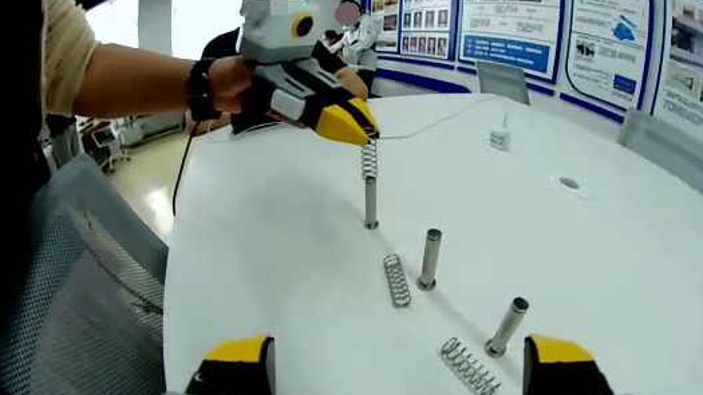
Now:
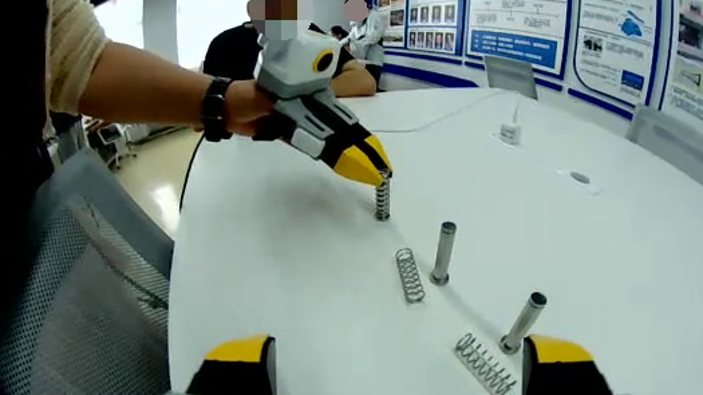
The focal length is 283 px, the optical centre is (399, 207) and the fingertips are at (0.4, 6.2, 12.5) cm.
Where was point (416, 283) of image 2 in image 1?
[403, 288]
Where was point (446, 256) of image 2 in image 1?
[432, 262]
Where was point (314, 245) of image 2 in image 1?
[304, 249]
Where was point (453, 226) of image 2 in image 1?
[438, 234]
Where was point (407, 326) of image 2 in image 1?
[395, 330]
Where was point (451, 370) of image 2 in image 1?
[439, 373]
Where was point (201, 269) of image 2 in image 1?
[195, 272]
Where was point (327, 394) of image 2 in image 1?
[320, 394]
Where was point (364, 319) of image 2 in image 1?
[354, 322]
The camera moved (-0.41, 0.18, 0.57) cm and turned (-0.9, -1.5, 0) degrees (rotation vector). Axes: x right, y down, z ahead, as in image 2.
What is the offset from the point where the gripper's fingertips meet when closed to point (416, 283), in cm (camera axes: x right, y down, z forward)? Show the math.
Match in image 1: (403, 288)
Lens distortion: small
Corrected for the turn = (403, 288) rotated by (0.9, 1.5, 0) degrees = (410, 283)
Shift in x = 410 - 416 = -6 px, too small to triangulate
Estimated depth ~ 22.9 cm
Right of the camera ~ 1.4 cm
Down from the camera ~ 6.3 cm
Offset = (right, down, depth) - fingertips = (1.4, 6.3, 22.9) - (0.4, 6.2, 12.5) = (1.0, 0.1, 10.4) cm
Between the fingers? no
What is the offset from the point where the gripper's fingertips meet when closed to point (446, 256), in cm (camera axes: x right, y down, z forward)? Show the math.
Match in image 1: (432, 262)
Lens distortion: small
Corrected for the turn = (432, 262) rotated by (0.9, 1.5, 0) degrees = (439, 258)
Shift in x = 439 - 446 = -7 px, too small to triangulate
Estimated depth ~ 21.6 cm
Right of the camera = (x - centre x) * depth / focal length = (446 - 399) * 21.6 / 283 = 3.6 cm
Down from the camera = (y - centre y) * depth / focal length = (256 - 207) * 21.6 / 283 = 3.7 cm
Offset = (right, down, depth) - fingertips = (3.6, 3.7, 21.6) - (0.4, 6.2, 12.5) = (3.2, -2.5, 9.1) cm
Between the fingers? no
